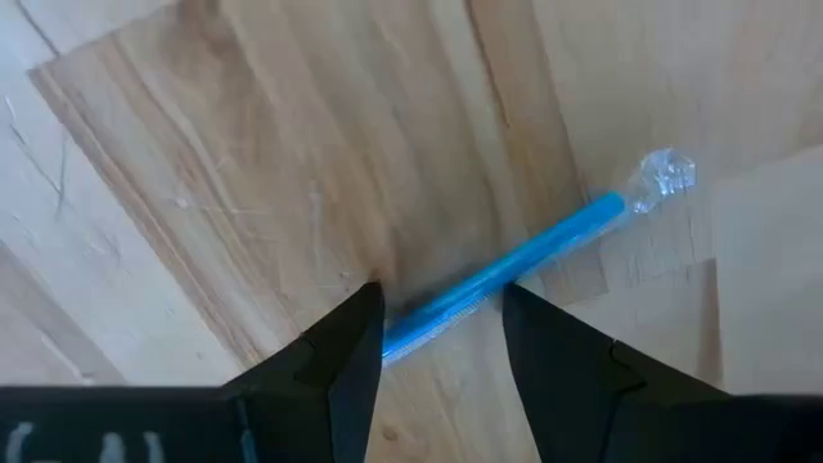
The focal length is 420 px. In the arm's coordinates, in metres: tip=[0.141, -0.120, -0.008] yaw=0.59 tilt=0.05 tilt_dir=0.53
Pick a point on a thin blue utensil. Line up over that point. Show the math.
Thin blue utensil: at (527, 257)
Spot straight below the gripper: (452, 308)
Error right in the picture: about 0.019 m
Error up in the picture: about 0.015 m
Picture right, in the arm's axes = (cos(yaw), sin(yaw)) = (cos(0.59), sin(0.59)) = (0.831, 0.556)
Picture up, in the arm's axes = (-sin(yaw), cos(yaw)) = (-0.556, 0.831)
Move = error right * picture right + error up * picture up = 0.019 * (0.831, 0.556) + 0.015 * (-0.556, 0.831) = (0.007, 0.023) m
Goal = tip + move = (0.141, -0.120) + (0.007, 0.023) = (0.148, -0.097) m
Distance to move = sqrt(0.007^2 + 0.023^2) = 0.024 m
Lined up before moving (within 0.02 m)? 0.024 >= 0.02, so no
